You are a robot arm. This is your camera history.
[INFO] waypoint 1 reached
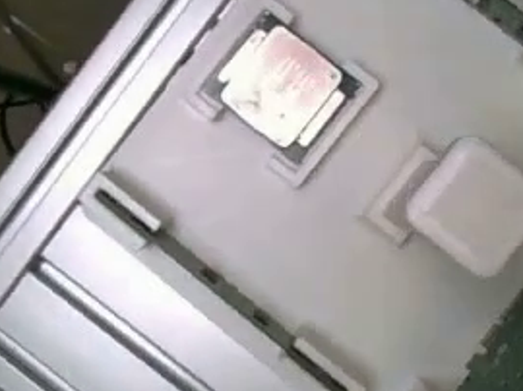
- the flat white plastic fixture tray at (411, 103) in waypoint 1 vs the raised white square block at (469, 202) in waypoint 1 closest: raised white square block
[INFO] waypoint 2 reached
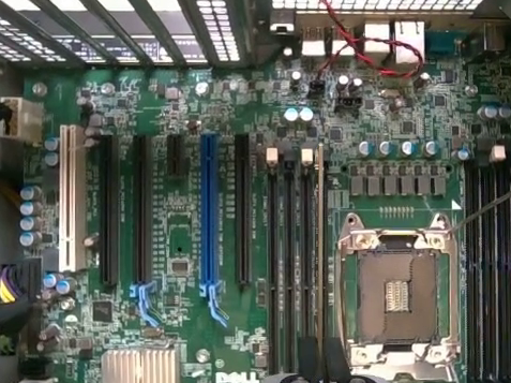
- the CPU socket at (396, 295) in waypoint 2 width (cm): 7.9
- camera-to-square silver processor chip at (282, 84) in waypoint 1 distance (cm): 32.8
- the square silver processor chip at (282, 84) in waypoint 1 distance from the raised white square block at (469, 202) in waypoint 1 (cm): 14.7
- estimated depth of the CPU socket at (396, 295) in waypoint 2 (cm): 26.4
